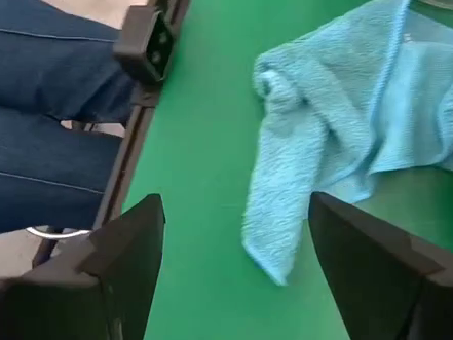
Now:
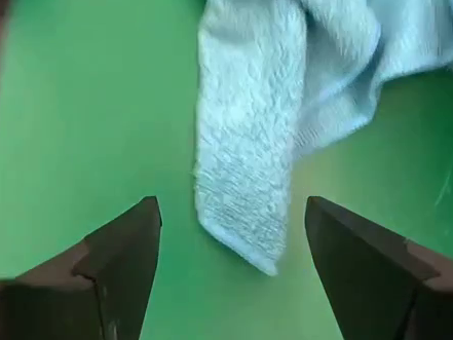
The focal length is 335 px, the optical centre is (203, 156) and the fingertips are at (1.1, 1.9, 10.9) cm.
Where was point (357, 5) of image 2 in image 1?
[359, 123]
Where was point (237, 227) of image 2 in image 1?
[263, 251]
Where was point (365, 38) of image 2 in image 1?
[362, 143]
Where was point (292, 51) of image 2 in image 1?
[313, 147]
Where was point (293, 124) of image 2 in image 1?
[307, 193]
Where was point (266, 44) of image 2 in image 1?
[299, 140]
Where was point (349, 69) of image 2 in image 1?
[353, 162]
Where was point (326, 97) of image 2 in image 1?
[336, 178]
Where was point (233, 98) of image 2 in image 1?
[274, 171]
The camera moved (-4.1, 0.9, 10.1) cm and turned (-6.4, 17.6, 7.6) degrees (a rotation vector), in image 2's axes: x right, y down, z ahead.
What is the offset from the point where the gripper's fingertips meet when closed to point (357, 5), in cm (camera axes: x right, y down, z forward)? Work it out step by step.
Match in image 1: (359, 123)
Lens distortion: small
Without the rotation = (359, 123) rotated by (6.4, -17.6, -7.6) degrees = (241, 76)
Shift in x = 241 - 357 = -116 px
Pixels from centre = 241 - 203 = 38 px
Depth = (focal length * move right - pixels from centre * move ahead) / shift = (335 * (-4.1) - 38 * 10.1) / (-116) = (-1373.5 - 383.8) / (-116) = -1757.3 / (-116) = 15.1 cm
Right of the camera = (x - centre x) * depth / focal length = (357 - 203) * 15.1 / 335 = 6.9 cm
Down from the camera = (y - centre y) * depth / focal length = (5 - 156) * 15.1 / 335 = -6.8 cm
From the fingertips = (right, down, depth) - fingertips = (6.9, -6.8, 15.1) - (1.1, 1.9, 10.9) = (5.8, -8.7, 4.2) cm
If I closed now, would that point be between the fingertips? no
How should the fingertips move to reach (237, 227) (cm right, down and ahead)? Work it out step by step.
Match in image 1: (263, 251)
Lens distortion: small
Without the rotation = (263, 251) rotated by (6.4, -17.6, -7.6) degrees = (168, 209)
Shift in x = 168 - 237 = -69 px
Pixels from centre = 168 - 203 = -35 px
Depth = (focal length * move right - pixels from centre * move ahead) / shift = (335 * (-4.1) - (-35) * 10.1) / (-69) = (-1373.5 - (-353.5)) / (-69) = -1020 / (-69) = 14.8 cm
Right of the camera = (x - centre x) * depth / focal length = (237 - 203) * 14.8 / 335 = 1.5 cm
Down from the camera = (y - centre y) * depth / focal length = (227 - 156) * 14.8 / 335 = 3.1 cm
From the fingertips = (right, down, depth) - fingertips = (1.5, 3.1, 14.8) - (1.1, 1.9, 10.9) = (0.4, 1.2, 3.9) cm
If I closed now, would that point be between the fingertips? no
